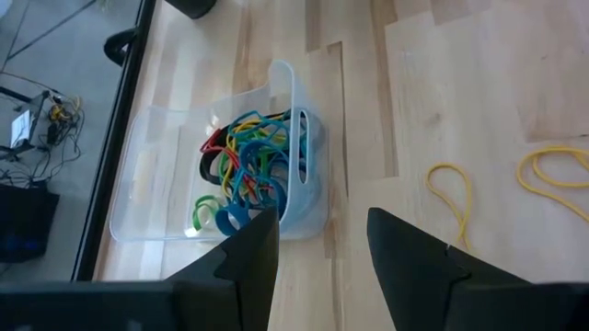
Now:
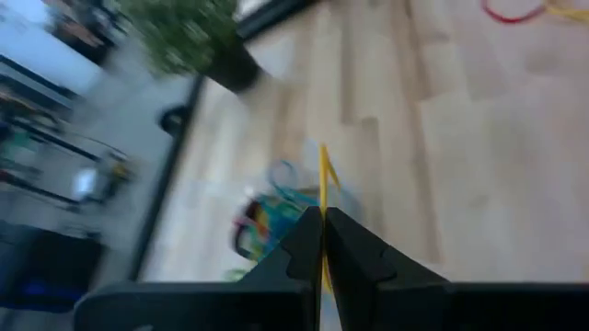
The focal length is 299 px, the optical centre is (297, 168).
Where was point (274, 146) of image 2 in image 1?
[238, 73]
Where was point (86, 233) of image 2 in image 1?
[30, 182]
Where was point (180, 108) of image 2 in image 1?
[130, 32]
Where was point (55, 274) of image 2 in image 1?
[0, 224]
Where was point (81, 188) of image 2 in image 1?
[15, 133]
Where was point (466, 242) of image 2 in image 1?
[421, 155]
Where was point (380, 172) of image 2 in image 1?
[346, 95]
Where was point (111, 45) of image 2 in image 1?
out of view
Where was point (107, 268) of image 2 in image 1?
[60, 215]
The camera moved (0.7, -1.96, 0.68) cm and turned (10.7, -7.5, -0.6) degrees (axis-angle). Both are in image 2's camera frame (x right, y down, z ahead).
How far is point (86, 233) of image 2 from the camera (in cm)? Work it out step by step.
In image 1: (30, 182)
Lens distortion: small
With the camera's turn undone = (30, 182) rotated by (-10.7, 7.5, 0.6) degrees = (88, 232)
Shift in x = 88 - 86 = 2 px, too small to triangulate
Depth ≈ 255.6 cm
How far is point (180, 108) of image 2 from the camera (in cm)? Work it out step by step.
In image 1: (130, 32)
Lens distortion: small
With the camera's turn undone = (130, 32) rotated by (-10.7, 7.5, 0.6) degrees = (187, 99)
Shift in y = 99 - 108 = -9 px, too small to triangulate
Depth ≈ 56.5 cm
